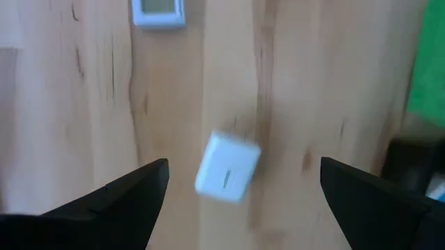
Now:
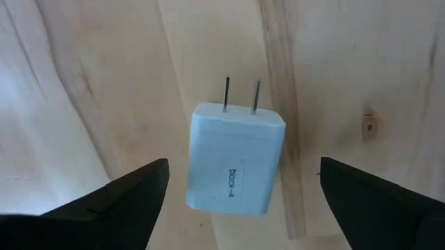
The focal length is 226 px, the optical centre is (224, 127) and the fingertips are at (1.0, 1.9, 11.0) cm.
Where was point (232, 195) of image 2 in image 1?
[224, 187]
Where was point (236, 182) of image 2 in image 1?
[229, 180]
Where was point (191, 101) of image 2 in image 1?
[208, 126]
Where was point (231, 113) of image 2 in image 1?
[232, 139]
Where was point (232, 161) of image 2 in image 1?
[228, 167]
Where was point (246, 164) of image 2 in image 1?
[235, 171]
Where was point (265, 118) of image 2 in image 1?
[251, 145]
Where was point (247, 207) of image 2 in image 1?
[231, 196]
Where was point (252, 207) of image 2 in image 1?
[235, 197]
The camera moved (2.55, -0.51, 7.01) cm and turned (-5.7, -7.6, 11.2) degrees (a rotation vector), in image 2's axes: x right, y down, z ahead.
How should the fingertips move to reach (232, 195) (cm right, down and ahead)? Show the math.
In image 1: (224, 187)
Lens distortion: small
Without the rotation = (224, 187) rotated by (5.7, 7.6, -11.2) degrees = (263, 160)
Parallax in y = 160 - 195 = -35 px
Pixels from centre = 160 - 127 = 33 px
Depth = (focal length * move down - pixels from centre * move ahead) / parallax = (226 * (-0.51) - 33 * 7.01) / (-35) = (-115.26 - 231.33) / (-35) = -346.59 / (-35) = 9.9 cm
Right of the camera = (x - centre x) * depth / focal length = (232 - 224) * 9.9 / 226 = 0.4 cm
Down from the camera = (y - centre y) * depth / focal length = (195 - 127) * 9.9 / 226 = 3.0 cm
Offset = (right, down, depth) - fingertips = (0.4, 3.0, 9.9) - (1.0, 1.9, 11.0) = (-0.6, 1.1, -1.1) cm
If I closed now, would that point be between the fingertips? yes
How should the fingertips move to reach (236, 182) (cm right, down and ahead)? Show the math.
In image 1: (229, 180)
Lens distortion: small
Without the rotation = (229, 180) rotated by (5.7, 7.6, -11.2) degrees = (267, 153)
Parallax in x = 267 - 236 = 31 px
Pixels from centre = 267 - 224 = 43 px
Depth = (focal length * move right - pixels from centre * move ahead) / parallax = (226 * 2.55 - 43 * 7.01) / 31 = (576.3 - 301.43) / 31 = 274.87 / 31 = 8.9 cm
Right of the camera = (x - centre x) * depth / focal length = (236 - 224) * 8.9 / 226 = 0.5 cm
Down from the camera = (y - centre y) * depth / focal length = (182 - 127) * 8.9 / 226 = 2.2 cm
Offset = (right, down, depth) - fingertips = (0.5, 2.2, 8.9) - (1.0, 1.9, 11.0) = (-0.5, 0.3, -2.1) cm
If I closed now, would that point be between the fingertips? yes
